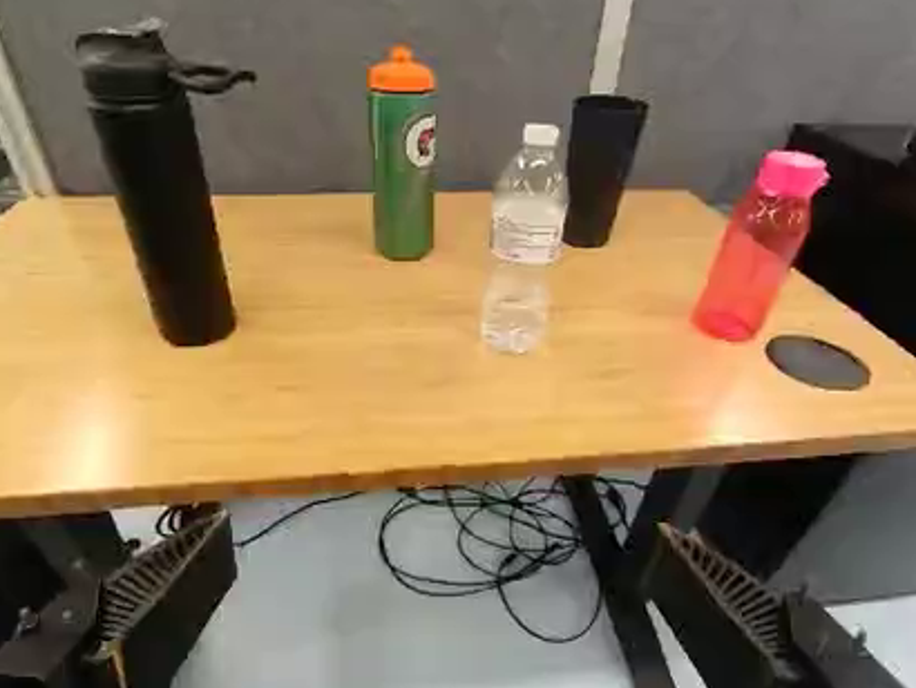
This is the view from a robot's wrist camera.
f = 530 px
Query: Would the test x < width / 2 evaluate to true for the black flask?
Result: yes
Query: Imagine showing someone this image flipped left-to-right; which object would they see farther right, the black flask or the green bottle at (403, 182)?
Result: the black flask
